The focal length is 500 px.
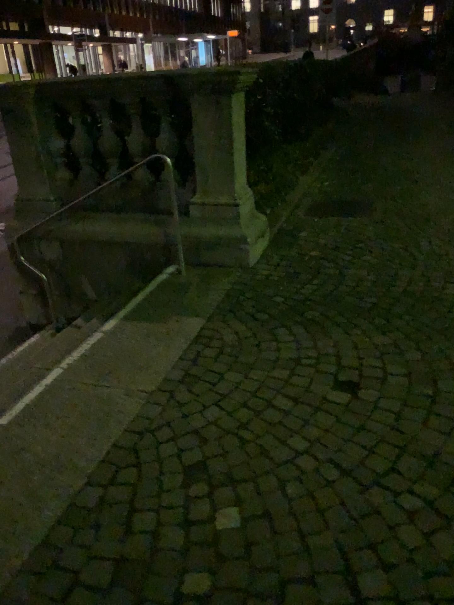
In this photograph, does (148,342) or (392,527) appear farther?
(148,342)

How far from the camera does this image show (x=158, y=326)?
3.14 metres

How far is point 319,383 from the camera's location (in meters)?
2.48

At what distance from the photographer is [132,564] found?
1624 mm

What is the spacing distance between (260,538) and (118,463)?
0.68 m

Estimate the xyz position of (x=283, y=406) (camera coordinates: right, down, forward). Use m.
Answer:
(0.27, 0.52, 2.33)

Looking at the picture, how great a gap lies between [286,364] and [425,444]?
0.84m

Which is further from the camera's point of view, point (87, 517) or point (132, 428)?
point (132, 428)

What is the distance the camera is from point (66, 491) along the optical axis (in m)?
1.93

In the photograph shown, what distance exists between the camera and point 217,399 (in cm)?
241

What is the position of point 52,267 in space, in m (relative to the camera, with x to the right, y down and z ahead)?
(-1.58, -0.26, 4.54)

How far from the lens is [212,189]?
3.92m

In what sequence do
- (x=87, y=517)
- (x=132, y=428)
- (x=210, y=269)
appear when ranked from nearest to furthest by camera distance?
(x=87, y=517), (x=132, y=428), (x=210, y=269)

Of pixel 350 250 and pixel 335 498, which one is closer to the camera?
pixel 335 498

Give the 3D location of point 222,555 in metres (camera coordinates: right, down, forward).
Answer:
(-0.01, 0.85, 1.64)

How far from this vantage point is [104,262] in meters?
4.37

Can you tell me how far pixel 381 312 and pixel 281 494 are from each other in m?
1.59

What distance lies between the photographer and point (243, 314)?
127 inches

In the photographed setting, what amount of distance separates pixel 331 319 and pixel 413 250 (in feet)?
4.42

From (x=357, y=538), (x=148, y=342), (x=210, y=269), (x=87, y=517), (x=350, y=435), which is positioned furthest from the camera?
(x=210, y=269)

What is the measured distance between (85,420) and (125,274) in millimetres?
2153

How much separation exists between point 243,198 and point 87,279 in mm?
1600

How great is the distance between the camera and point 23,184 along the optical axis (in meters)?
4.43
